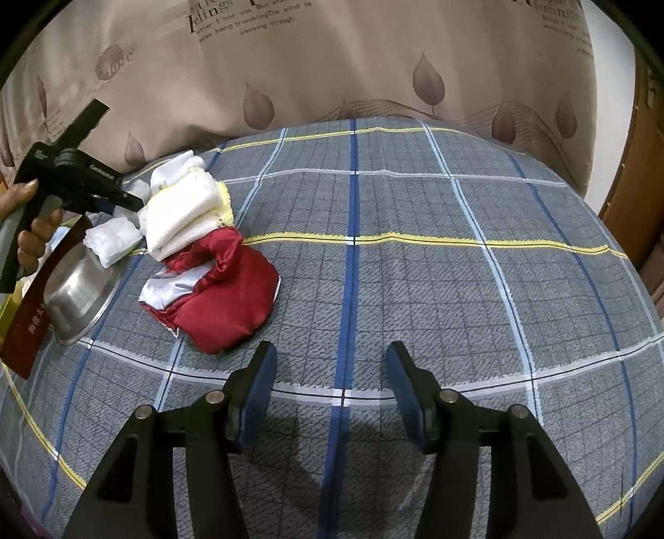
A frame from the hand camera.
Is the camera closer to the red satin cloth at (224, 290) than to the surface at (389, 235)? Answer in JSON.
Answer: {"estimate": true}
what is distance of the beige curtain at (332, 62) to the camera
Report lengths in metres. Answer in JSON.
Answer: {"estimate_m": 0.260}
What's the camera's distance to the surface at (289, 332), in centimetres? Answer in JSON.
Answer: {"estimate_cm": 13.7}
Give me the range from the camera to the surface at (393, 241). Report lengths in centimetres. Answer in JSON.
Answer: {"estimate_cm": 17.8}
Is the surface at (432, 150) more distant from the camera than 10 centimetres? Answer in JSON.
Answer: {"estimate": true}
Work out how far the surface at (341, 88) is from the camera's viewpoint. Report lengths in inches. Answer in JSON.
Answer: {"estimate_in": 11.7}
